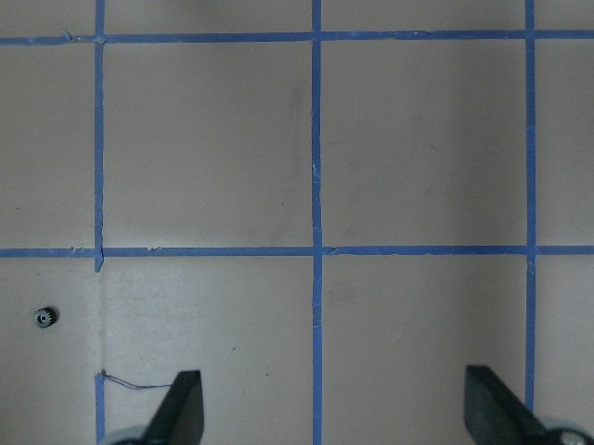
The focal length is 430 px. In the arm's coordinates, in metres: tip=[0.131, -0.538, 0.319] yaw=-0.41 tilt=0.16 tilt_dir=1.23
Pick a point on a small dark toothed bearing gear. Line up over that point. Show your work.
Small dark toothed bearing gear: at (46, 315)
Where the gripper would land: (314, 288)
Error right in the image: about -0.300 m
Error up in the image: about -0.025 m
Image right, in the arm's axes = (cos(yaw), sin(yaw)) = (cos(-0.41), sin(-0.41)) = (0.917, -0.399)
Image up, in the arm's axes = (-sin(yaw), cos(yaw)) = (0.399, 0.917)
Move = error right * image right + error up * image up = -0.300 * (0.917, -0.399) + (-0.025) * (0.399, 0.917) = (-0.285, 0.097) m
Target = tip + move = (0.131, -0.538) + (-0.285, 0.097) = (-0.154, -0.441) m
Distance to move = sqrt((-0.285)^2 + 0.097^2) = 0.301 m
Lined up before the move (within 0.02 m)? 0.301 >= 0.02, so no
